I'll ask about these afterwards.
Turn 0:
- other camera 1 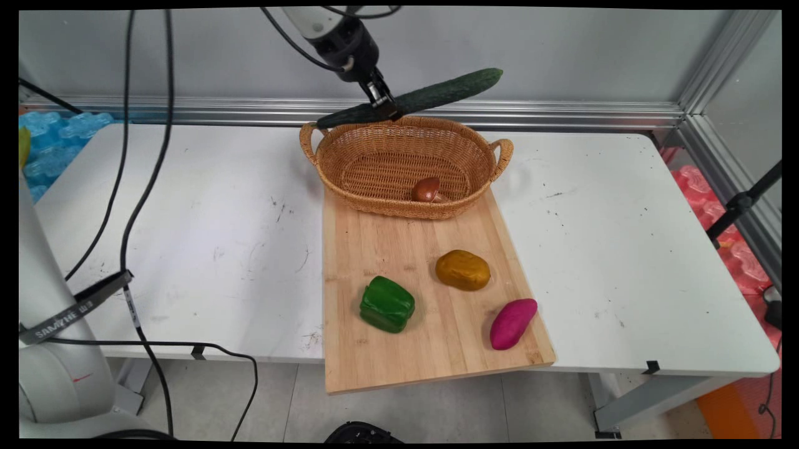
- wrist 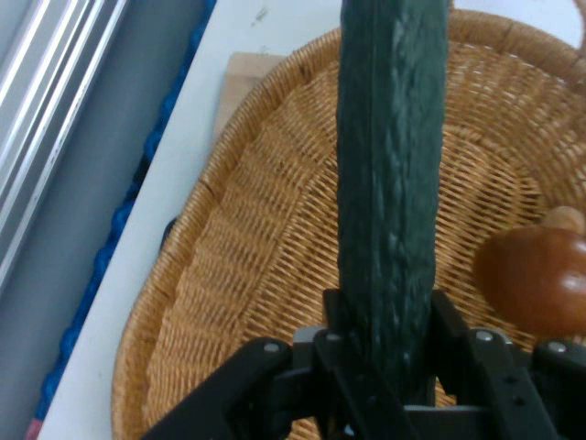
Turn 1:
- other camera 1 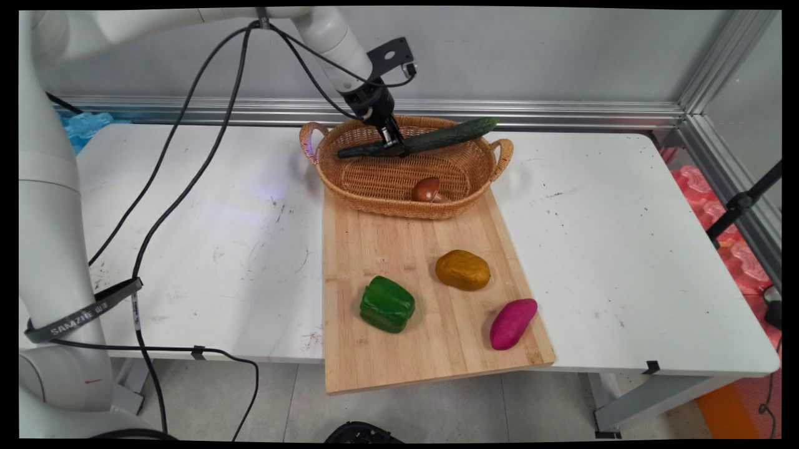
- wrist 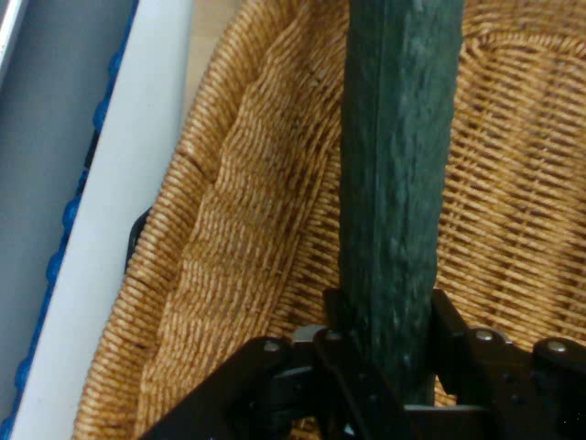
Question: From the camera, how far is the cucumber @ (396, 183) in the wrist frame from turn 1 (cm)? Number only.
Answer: 14.5

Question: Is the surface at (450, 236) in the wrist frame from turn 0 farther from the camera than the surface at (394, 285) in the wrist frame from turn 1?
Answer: yep

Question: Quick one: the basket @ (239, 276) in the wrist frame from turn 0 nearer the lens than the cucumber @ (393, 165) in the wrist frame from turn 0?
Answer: nope

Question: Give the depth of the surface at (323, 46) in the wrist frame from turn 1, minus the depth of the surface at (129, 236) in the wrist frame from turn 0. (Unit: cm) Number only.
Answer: -14.5

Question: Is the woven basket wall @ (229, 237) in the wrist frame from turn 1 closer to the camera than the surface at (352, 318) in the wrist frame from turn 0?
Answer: nope

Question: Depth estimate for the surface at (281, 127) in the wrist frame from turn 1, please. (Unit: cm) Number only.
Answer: 24.7

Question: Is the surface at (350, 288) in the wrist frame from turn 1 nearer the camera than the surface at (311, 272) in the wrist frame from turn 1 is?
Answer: yep

